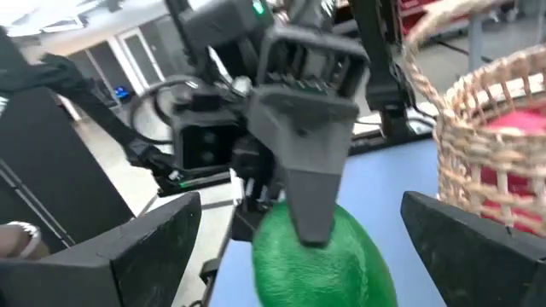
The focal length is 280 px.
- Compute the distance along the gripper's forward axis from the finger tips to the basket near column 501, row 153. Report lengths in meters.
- Around 0.095 meters
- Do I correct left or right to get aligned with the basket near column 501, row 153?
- Right
